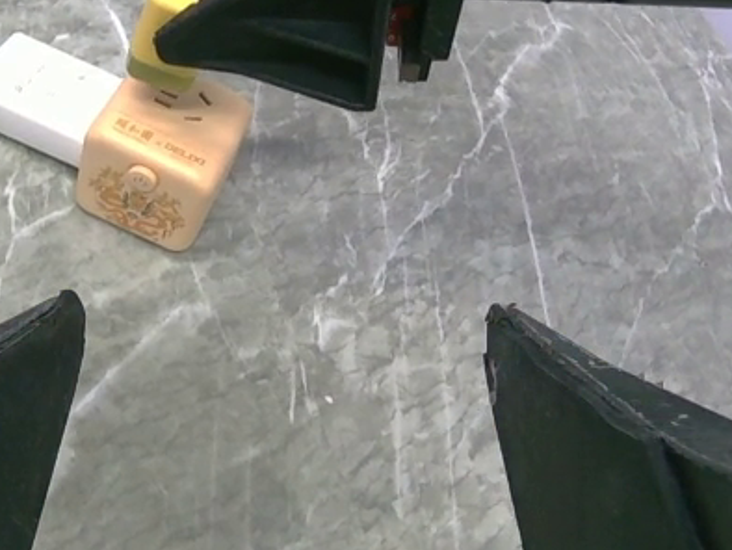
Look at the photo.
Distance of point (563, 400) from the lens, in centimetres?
Around 10.6 cm.
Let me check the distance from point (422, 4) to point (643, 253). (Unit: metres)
Roughly 0.341 m in a straight line.
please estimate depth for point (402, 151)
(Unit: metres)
The depth is 0.444 m.
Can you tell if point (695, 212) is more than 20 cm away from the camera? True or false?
True
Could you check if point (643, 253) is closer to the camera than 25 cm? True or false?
False
